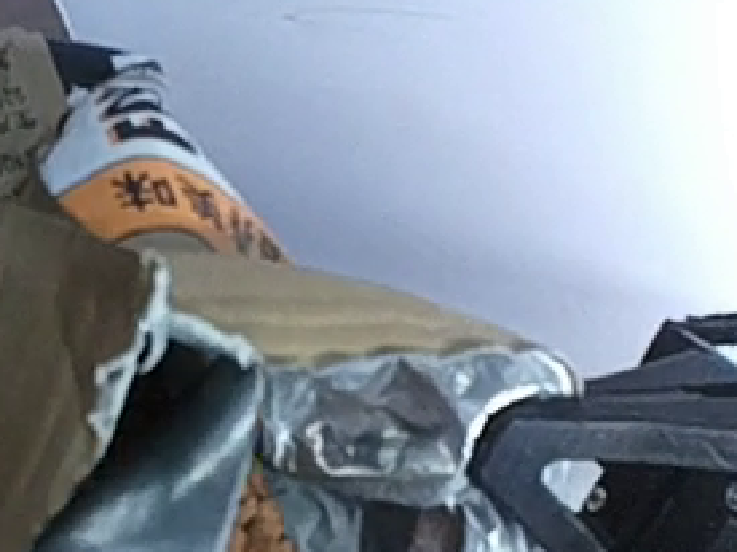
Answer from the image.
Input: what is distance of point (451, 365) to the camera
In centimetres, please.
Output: 16.5 centimetres
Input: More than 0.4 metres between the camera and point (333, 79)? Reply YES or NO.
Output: YES
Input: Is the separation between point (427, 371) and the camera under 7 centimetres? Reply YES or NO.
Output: NO
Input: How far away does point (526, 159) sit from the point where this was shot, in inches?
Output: 27.2 inches
